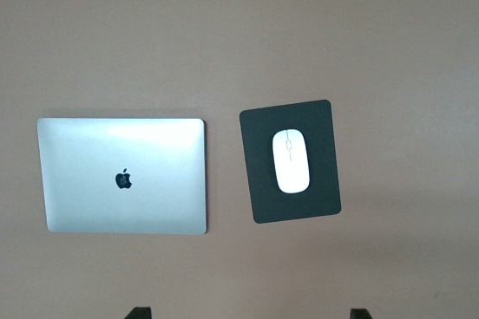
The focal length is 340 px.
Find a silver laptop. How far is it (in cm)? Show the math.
Pixel: (119, 175)
Endpoints: (42, 175), (204, 176)
Span in the image = √((204 - 42)² + (176 - 175)²) = 162 px
Physical span ≈ 30.3 cm
Distance from the camera = focal length · physical span / span in the image = 340 · 30.3 / 162 = 63.6 cm
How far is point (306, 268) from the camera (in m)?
0.64
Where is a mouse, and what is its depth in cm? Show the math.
Pixel: (289, 143)
Endpoints: (286, 129), (295, 192)
Span in the image = √((295 - 286)² + (192 - 129)²) = 64 px
Physical span ≈ 11.3 cm
Distance from the camera = focal length · physical span / span in the image = 340 · 11.3 / 64 = 60.0 cm
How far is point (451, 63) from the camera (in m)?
0.58
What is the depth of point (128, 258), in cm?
64.4
